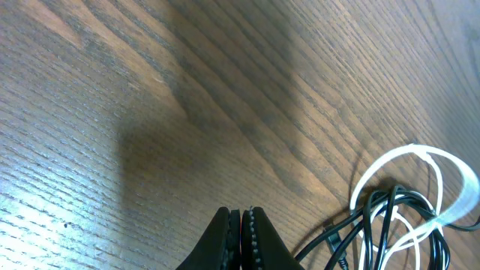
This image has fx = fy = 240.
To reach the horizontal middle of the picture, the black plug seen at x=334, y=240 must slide left.
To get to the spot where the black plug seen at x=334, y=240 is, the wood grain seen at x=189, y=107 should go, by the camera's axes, 10 centimeters right, 10 centimeters down and 4 centimeters forward.
